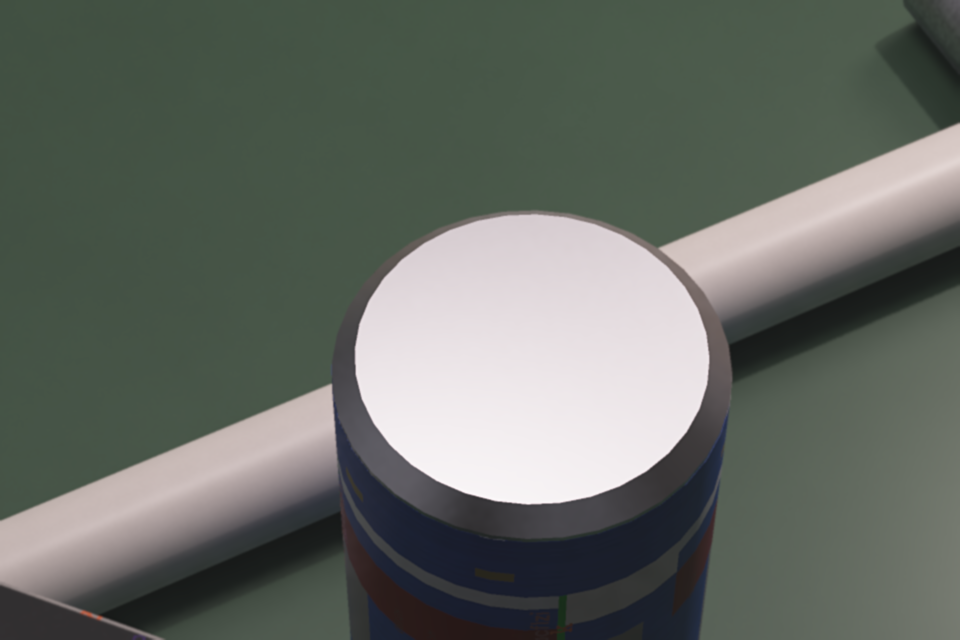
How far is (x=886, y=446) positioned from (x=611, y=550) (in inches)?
6.23

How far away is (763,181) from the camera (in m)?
0.64

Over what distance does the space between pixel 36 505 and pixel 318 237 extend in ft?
0.30

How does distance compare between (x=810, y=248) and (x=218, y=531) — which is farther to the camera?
(x=810, y=248)

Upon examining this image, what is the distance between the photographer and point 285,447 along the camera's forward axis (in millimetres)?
563

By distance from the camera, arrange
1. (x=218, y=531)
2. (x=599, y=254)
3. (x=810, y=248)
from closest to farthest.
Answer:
(x=599, y=254) < (x=218, y=531) < (x=810, y=248)

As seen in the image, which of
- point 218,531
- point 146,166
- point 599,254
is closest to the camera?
point 599,254

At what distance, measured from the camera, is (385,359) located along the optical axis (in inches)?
18.01

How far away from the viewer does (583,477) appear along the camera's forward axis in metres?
0.44

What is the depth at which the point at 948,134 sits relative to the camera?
2.012ft

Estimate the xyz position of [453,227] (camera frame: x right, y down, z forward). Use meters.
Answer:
(-0.004, -0.016, 0.475)

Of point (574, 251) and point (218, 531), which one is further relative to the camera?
point (218, 531)

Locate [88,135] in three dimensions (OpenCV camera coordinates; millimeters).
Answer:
(-90, -42, 644)

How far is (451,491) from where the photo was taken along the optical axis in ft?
1.45

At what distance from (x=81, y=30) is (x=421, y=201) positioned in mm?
96

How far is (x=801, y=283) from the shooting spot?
59.5 cm

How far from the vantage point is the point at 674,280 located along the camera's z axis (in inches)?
18.38

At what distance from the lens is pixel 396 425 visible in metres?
0.45

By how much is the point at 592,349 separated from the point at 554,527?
3.3 cm

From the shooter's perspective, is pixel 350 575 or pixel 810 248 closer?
pixel 350 575

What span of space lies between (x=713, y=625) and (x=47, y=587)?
13.4cm

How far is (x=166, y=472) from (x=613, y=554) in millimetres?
137

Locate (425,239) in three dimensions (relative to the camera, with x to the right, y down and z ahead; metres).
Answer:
(-0.009, -0.014, 0.474)
